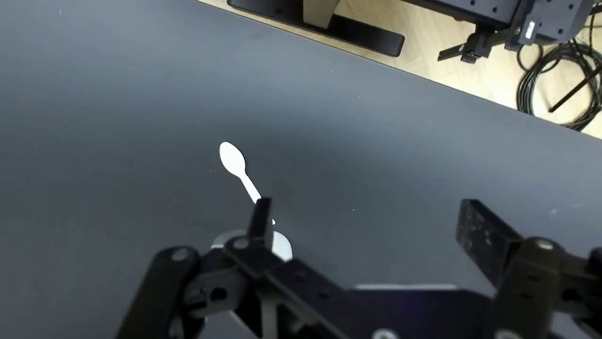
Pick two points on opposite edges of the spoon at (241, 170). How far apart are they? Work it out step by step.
Physical size ~ 8.3 cm
Edges: (220, 145), (256, 188)
Apparent size = sqrt((256 - 220)**2 + (188 - 145)**2) = 56 px
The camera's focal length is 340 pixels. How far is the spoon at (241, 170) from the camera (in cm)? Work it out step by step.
Depth = focal length * physical size / apparent size = 340 * 8.3 / 56 = 50.4 cm
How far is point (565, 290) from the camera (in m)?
0.113
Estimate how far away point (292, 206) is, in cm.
52.9
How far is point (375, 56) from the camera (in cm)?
115.2
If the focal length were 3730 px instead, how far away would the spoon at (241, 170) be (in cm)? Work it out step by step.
Depth = focal length * physical size / apparent size = 3730 * 8.3 / 56 = 552.8 cm
